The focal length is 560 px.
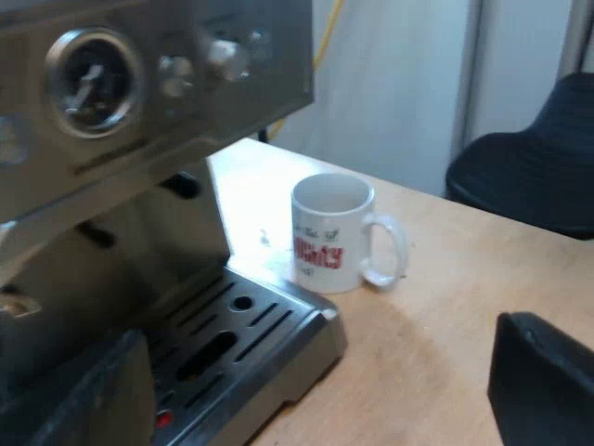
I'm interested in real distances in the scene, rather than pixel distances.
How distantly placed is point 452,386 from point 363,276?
0.471 ft

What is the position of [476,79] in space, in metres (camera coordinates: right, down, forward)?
(0.394, -0.361, 1.298)

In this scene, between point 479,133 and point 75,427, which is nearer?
point 75,427

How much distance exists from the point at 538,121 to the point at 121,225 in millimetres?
1011

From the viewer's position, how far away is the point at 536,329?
0.106 metres

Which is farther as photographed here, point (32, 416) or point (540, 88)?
point (540, 88)

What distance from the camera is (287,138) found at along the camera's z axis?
64.72 inches

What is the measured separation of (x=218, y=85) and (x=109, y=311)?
0.686 feet

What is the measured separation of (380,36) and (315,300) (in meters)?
1.042

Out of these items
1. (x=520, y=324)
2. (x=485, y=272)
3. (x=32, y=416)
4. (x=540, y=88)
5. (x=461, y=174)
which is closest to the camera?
(x=32, y=416)

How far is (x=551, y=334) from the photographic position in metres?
0.103

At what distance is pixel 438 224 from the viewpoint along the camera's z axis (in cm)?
64.7

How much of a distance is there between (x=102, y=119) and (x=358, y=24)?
1220 mm

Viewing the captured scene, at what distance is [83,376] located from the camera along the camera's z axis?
0.093 meters

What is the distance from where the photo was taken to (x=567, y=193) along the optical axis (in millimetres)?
997

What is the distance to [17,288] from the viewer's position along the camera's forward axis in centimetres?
30.7

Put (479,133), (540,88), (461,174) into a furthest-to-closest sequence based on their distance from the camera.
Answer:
(479,133) > (540,88) > (461,174)

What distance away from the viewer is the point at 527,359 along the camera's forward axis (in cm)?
10.3

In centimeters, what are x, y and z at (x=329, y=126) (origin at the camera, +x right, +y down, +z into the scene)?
(6.7, -30.3, 154.4)

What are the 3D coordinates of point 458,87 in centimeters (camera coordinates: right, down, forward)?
(35.2, -34.2, 129.8)

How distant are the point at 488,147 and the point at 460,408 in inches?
33.27

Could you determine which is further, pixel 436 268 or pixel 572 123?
pixel 572 123

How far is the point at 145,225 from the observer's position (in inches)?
16.54
